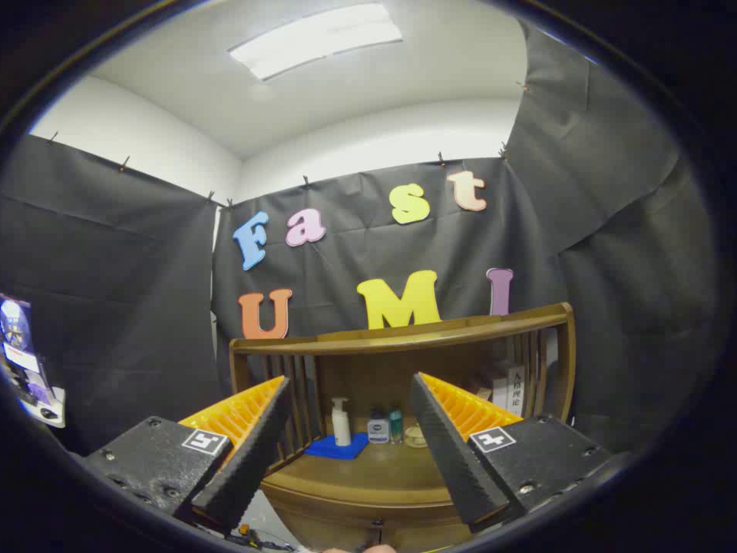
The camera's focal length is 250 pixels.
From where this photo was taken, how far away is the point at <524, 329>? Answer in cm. 27.0 centimetres
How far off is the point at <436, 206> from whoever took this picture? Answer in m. 1.101 metres
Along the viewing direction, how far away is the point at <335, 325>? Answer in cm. 106.3 centimetres
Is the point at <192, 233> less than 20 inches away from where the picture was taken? no
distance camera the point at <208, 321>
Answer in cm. 107.6 centimetres
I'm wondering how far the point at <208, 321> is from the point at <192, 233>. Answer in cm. 59.2 centimetres
